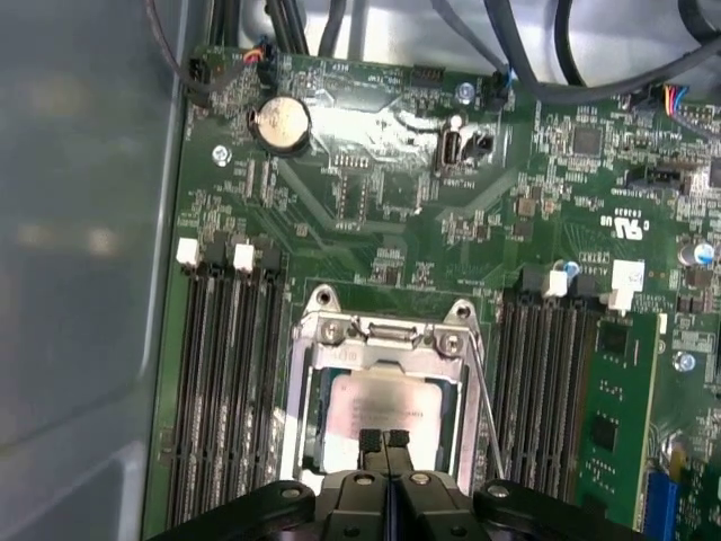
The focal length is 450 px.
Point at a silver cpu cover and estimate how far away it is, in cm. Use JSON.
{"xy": [389, 372], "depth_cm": 17.1}
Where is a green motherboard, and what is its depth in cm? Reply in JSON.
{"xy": [436, 188], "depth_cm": 17.9}
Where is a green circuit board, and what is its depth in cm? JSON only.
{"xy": [362, 214], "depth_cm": 17.8}
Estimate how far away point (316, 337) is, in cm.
17.3
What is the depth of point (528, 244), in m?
0.180
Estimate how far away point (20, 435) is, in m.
0.107
